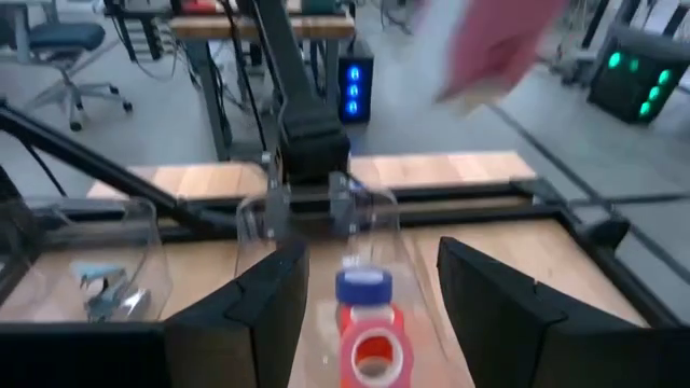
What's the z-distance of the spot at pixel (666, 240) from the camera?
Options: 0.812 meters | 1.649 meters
1.649 meters
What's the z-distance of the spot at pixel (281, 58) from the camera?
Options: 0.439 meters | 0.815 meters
0.439 meters
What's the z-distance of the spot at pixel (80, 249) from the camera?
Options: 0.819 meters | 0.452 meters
0.452 meters
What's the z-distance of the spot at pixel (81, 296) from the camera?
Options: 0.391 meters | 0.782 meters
0.391 meters
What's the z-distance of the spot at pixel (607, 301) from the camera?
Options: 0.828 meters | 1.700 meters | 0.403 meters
0.403 meters
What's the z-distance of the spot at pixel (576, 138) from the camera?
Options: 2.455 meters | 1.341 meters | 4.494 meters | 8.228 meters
2.455 meters
